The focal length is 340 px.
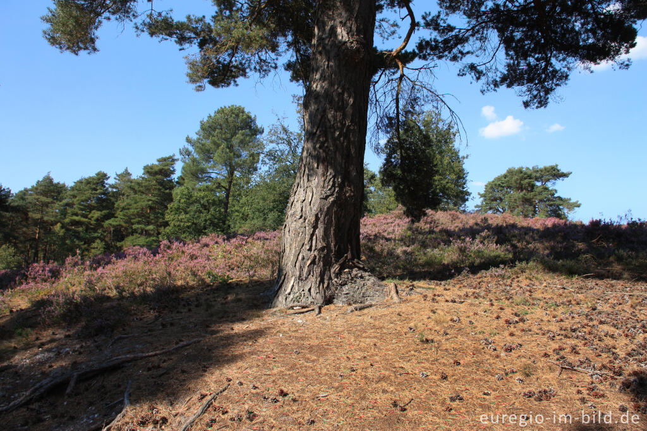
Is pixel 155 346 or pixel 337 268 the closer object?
pixel 155 346

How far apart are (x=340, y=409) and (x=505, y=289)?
3.93m

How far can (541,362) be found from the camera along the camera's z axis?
10.1 feet

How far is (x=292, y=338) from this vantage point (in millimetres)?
4000

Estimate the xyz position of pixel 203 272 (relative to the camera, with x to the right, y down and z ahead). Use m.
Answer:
(-2.65, 1.27, 7.59)

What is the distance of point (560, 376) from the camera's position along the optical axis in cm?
286

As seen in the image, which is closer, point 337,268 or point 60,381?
point 60,381

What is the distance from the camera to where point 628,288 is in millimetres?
5238

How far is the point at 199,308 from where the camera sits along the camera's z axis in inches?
222

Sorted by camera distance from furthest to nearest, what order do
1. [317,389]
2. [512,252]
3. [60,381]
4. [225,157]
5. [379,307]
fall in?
1. [225,157]
2. [512,252]
3. [379,307]
4. [60,381]
5. [317,389]

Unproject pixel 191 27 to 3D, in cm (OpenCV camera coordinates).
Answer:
(-342, -488, 888)

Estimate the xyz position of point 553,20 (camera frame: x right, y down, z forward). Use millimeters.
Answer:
(5470, -4642, 8148)

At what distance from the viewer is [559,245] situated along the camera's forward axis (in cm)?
792

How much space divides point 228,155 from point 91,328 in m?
37.0

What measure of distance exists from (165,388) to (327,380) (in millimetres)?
1494

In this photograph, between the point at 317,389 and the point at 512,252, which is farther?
the point at 512,252

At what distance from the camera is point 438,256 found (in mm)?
7879

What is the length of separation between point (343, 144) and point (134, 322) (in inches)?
166

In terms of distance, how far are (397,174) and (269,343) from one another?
6.25 meters

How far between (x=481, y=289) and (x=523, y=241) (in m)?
3.92

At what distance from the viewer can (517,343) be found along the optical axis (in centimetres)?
343

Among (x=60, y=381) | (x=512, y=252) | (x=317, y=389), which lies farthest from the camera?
(x=512, y=252)

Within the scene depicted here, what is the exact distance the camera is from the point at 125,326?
16.5ft
